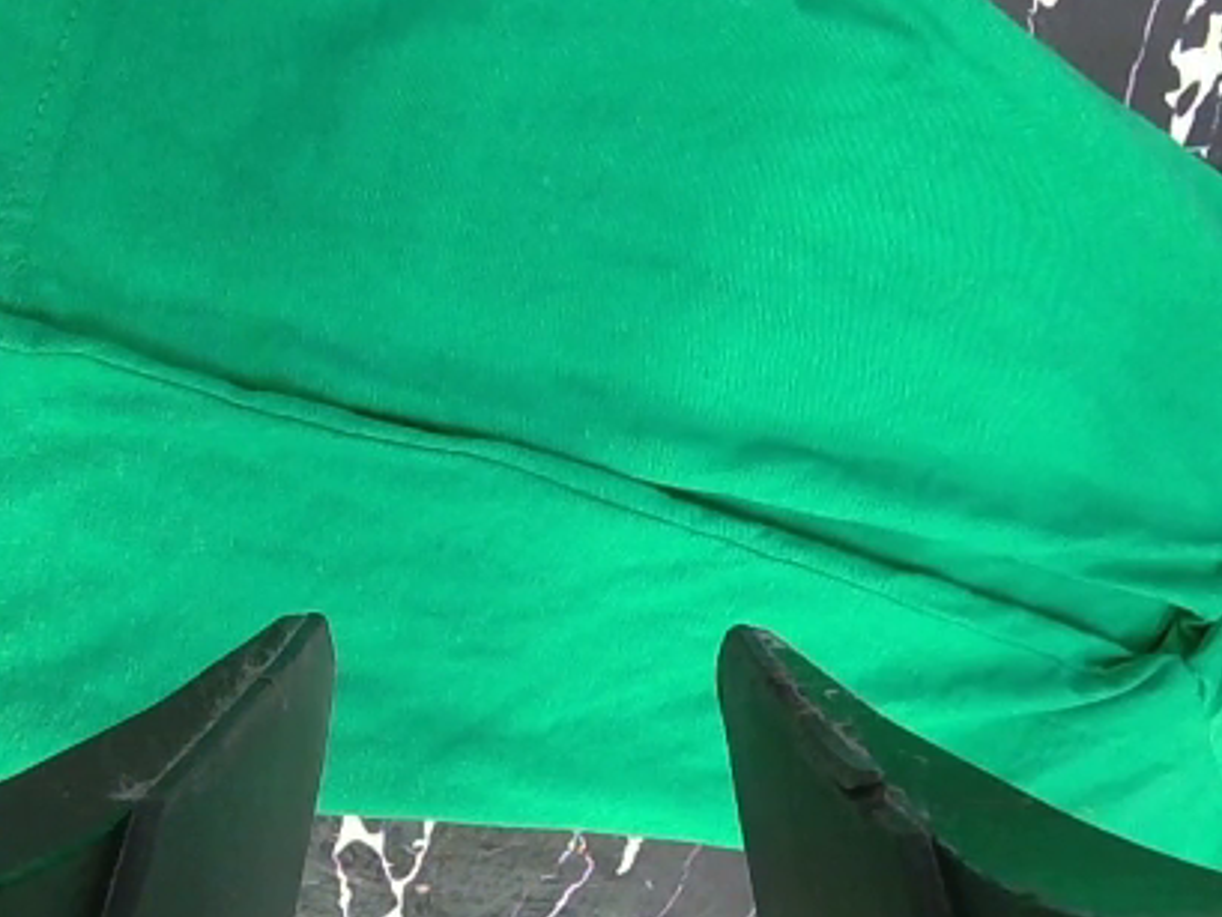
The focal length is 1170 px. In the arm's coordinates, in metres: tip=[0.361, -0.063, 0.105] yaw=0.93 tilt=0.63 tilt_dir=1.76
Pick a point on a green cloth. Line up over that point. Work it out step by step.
Green cloth: at (452, 219)
Where the gripper would land: (322, 425)
Gap right in the picture ≈ 0.027 m
Gap up in the picture ≈ 0.038 m
Picture right, in the arm's axes = (cos(yaw), sin(yaw)) = (cos(0.93), sin(0.93)) = (0.598, 0.802)
Picture up, in the arm's axes = (-sin(yaw), cos(yaw)) = (-0.802, 0.598)
Move = gap right · picture right + gap up · picture up = 0.027 · (0.598, 0.802) + 0.038 · (-0.802, 0.598) = (-0.014, 0.044) m
Target = tip + move = (0.361, -0.063) + (-0.014, 0.044) = (0.347, -0.019) m
Length of the move = √((-0.014)² + 0.044²) = 0.046 m
Lined up before the move (within 0.02 m)? 0.046 ≥ 0.02, so no
